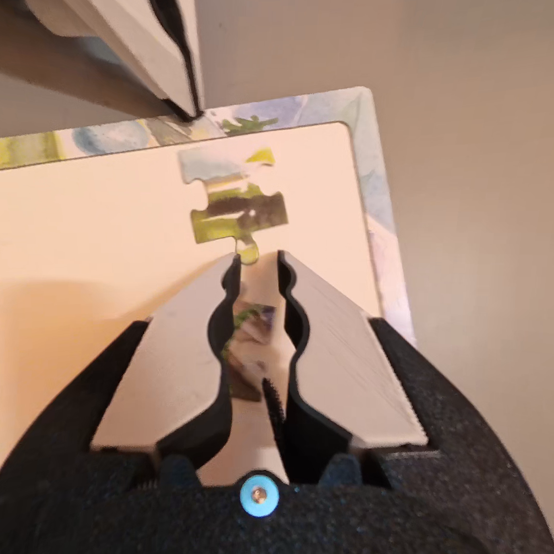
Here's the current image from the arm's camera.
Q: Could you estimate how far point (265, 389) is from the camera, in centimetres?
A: About 14.9 cm.
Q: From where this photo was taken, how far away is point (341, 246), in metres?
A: It's about 0.159 m away.
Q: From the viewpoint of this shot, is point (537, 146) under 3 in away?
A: No.
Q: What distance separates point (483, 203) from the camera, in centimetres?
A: Estimated at 16.5 cm.
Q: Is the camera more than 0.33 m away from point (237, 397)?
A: No.
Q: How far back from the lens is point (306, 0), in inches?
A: It's about 6.8 in away.
